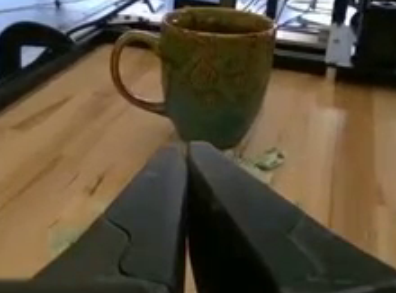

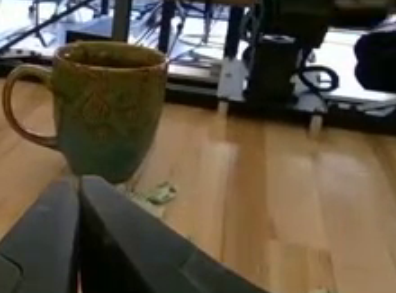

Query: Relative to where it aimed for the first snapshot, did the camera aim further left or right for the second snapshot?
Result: right
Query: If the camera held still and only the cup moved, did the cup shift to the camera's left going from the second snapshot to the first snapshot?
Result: no
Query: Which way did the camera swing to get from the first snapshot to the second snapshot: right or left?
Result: right
